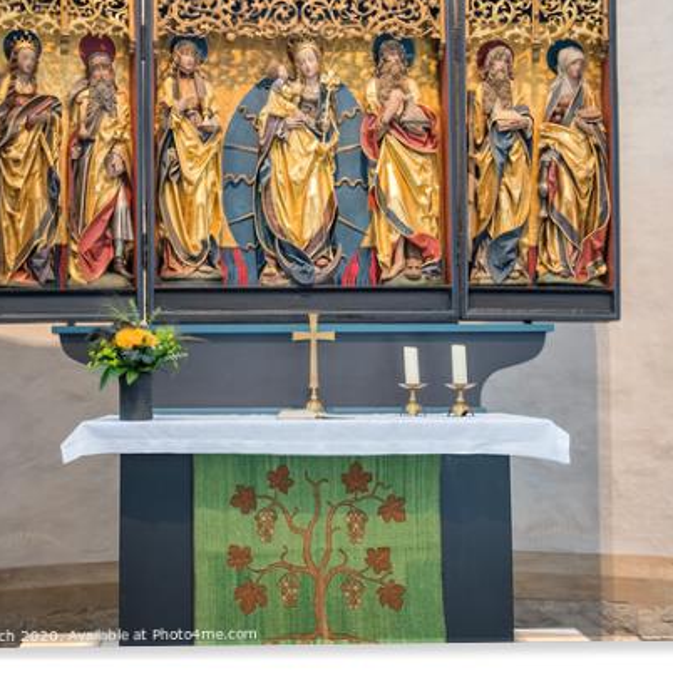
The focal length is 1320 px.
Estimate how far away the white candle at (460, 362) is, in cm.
572.7
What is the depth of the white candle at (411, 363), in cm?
575.4
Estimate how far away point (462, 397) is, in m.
5.777
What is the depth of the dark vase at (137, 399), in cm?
565.2
